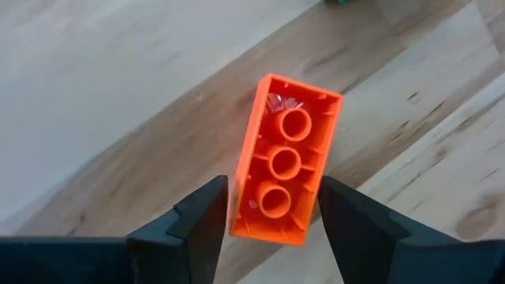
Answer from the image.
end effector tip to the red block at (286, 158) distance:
1.5 centimeters
